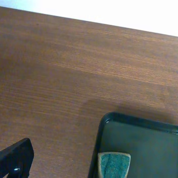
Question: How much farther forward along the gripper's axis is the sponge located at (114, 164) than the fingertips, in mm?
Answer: 107 millimeters

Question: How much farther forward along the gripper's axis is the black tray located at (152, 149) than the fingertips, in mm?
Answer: 146 millimeters

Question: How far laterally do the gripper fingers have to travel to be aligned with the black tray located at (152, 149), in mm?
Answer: Right: 73 millimeters

